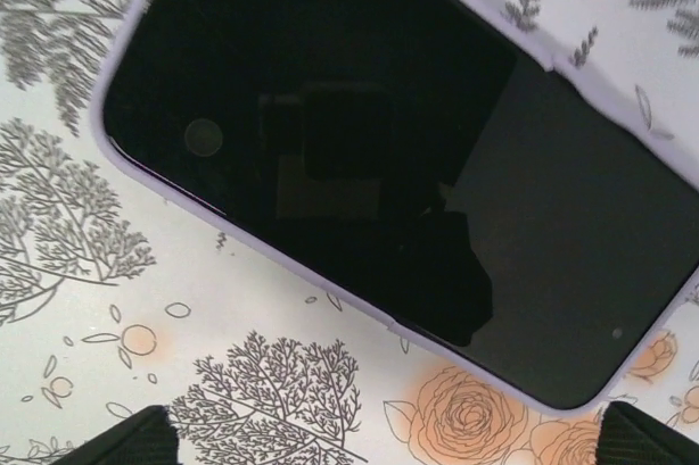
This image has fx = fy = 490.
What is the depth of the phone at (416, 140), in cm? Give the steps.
Real size ≈ 7.4 cm
Edges: (327, 290), (490, 17)
Size in pixels = √((490 - 327)² + (290 - 17)²) = 318 px
Depth = focal length × real size / size in pixels = 490 × 7.4 / 318 = 11.4 cm
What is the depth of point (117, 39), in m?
0.112
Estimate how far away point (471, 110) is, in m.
0.115
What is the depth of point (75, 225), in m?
0.123
